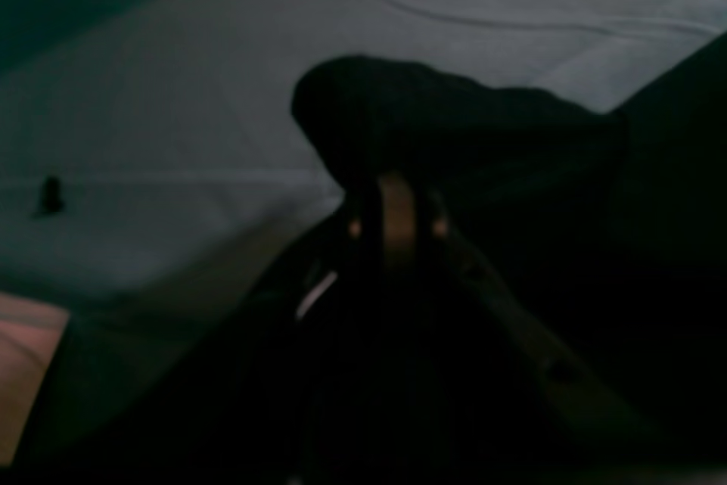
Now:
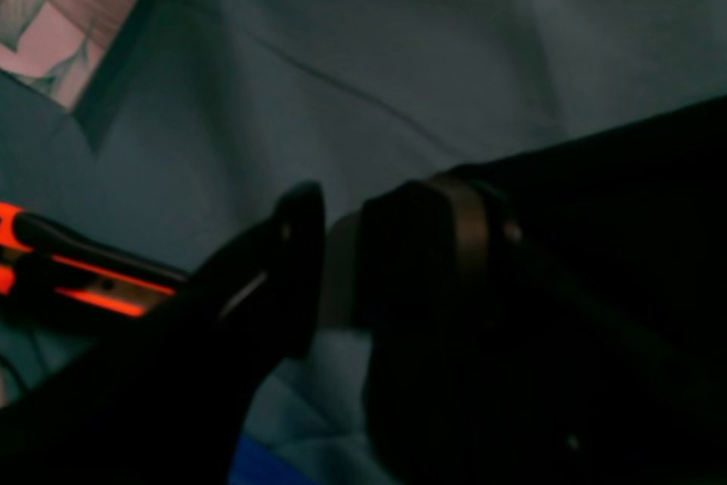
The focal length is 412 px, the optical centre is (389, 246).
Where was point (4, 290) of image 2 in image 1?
out of view
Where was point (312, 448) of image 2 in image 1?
out of view
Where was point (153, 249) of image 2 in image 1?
out of view
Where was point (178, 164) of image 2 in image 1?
out of view
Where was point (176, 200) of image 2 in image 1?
out of view
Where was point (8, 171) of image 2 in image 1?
out of view
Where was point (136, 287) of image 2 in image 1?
out of view
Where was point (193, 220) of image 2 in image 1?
out of view
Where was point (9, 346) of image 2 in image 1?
out of view
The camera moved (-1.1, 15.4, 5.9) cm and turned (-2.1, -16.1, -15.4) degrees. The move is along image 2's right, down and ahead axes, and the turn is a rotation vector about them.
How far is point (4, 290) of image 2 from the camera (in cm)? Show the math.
Match in image 1: out of view, so can't triangulate
Depth ≈ 19.0 cm
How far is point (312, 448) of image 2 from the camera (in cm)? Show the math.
Match in image 1: out of view, so can't triangulate
Depth ≈ 19.9 cm
